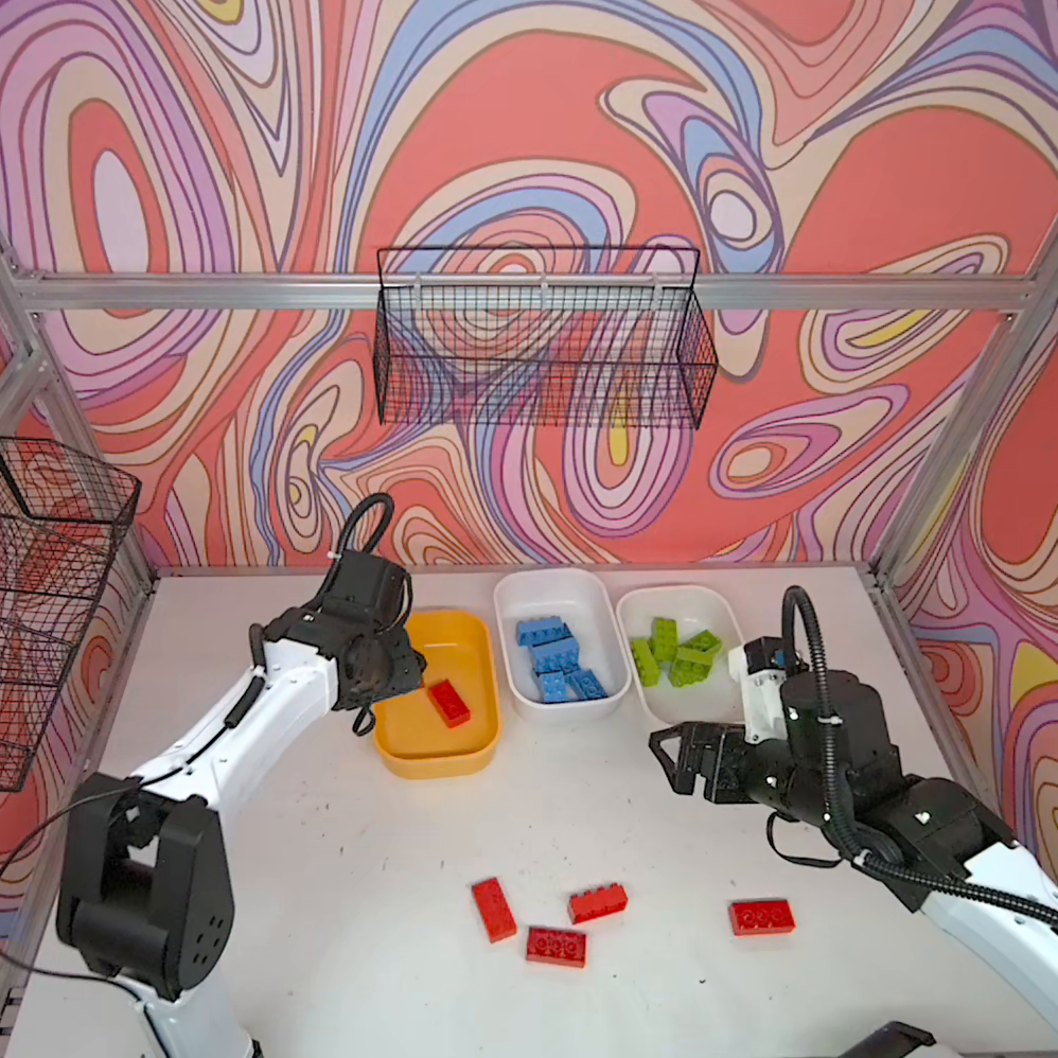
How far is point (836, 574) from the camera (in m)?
1.268
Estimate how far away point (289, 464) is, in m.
1.143
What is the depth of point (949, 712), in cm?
113.0
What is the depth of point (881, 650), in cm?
116.2
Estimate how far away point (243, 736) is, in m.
0.537
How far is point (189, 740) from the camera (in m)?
0.529
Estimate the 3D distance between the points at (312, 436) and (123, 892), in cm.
76.6
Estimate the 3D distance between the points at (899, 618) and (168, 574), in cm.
118.5
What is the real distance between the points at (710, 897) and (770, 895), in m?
0.071
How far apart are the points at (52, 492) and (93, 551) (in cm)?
26.1
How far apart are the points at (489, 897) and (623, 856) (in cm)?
17.2
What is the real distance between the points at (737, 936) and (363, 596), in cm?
56.6
